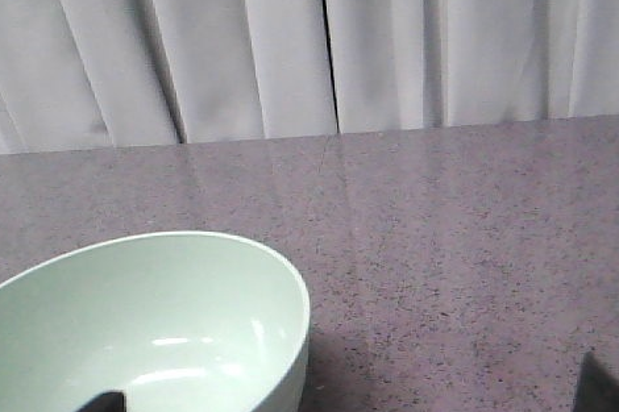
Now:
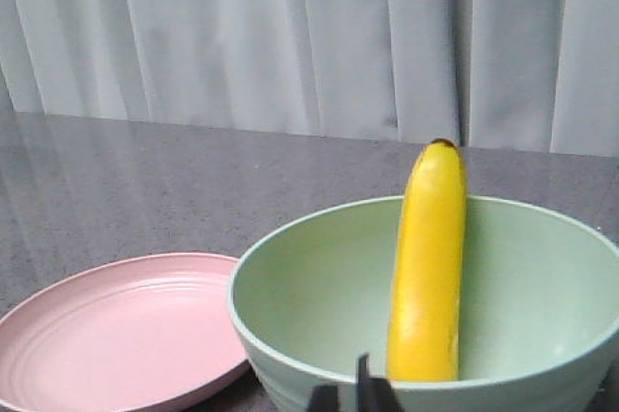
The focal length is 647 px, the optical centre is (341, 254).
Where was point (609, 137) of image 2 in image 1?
[314, 116]
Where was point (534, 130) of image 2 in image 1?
[246, 119]
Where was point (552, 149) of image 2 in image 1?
[267, 135]
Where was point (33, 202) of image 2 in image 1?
out of view
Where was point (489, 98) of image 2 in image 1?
[195, 92]
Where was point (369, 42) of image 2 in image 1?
[52, 48]
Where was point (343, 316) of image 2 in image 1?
[56, 385]
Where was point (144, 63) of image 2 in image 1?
out of view
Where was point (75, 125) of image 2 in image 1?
out of view
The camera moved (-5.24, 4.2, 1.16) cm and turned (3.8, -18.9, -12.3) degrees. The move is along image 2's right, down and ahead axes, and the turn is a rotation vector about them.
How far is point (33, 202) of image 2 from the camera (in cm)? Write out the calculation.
Match in image 1: out of view, so can't triangulate
Depth by eye ≈ 74.9 cm
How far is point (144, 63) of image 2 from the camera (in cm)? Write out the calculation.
Match in image 1: out of view, so can't triangulate
Depth by eye ≈ 100.0 cm
